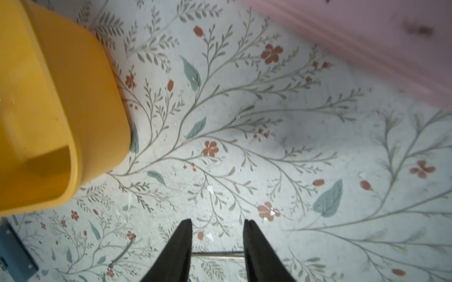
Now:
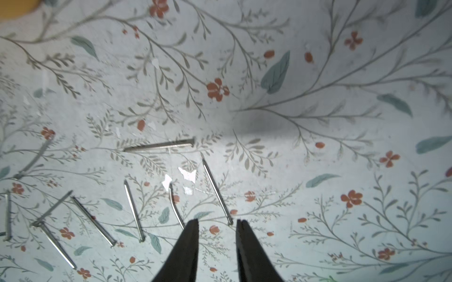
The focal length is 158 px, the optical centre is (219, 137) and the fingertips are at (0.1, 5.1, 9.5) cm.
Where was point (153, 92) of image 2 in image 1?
[209, 210]
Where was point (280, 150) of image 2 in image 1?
[345, 271]
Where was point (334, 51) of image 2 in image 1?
[398, 179]
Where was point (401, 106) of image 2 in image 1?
out of view
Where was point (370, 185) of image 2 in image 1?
out of view
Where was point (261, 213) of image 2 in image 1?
out of view
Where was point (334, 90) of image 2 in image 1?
[407, 217]
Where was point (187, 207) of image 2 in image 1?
out of view
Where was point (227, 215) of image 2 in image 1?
out of view
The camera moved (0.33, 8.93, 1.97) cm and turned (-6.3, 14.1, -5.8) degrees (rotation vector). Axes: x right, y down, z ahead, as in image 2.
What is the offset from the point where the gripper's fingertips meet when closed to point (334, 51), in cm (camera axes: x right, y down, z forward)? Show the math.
In image 1: (398, 179)
Lens distortion: small
Without the rotation = (398, 179) rotated by (6.3, -14.1, 5.8) degrees = (322, 167)
Parallax in y = 167 − 51 = 116 px
Pixels from centre = 167 − 137 = 30 px
Depth = (focal length × move down − pixels from centre × move ahead) / parallax = (158 × 8.93 − 30 × 1.97) / 116 = (1410.94 − 59.1) / 116 = 1351.84 / 116 = 11.7 cm
Right of the camera ≈ 8.6 cm
Down from the camera ≈ -6.0 cm
From the fingertips = (right, down, depth) − fingertips = (8.6, -6.0, 11.7) − (0.1, 5.1, 9.5) = (8.5, -11.1, 2.2) cm
Between the fingers? no
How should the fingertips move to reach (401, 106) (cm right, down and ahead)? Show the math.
In image 1: out of view, so can't triangulate
Depth by eye ≈ 13.2 cm
Right of the camera = (x − centre x) × depth / focal length = (401 − 219) × 13.2 / 158 = 15.2 cm
Down from the camera = (y − centre y) × depth / focal length = (106 − 137) × 13.2 / 158 = -2.6 cm
From the fingertips = (right, down, depth) − fingertips = (15.2, -2.6, 13.2) − (0.1, 5.1, 9.5) = (15.1, -7.7, 3.7) cm
Between the fingers? no
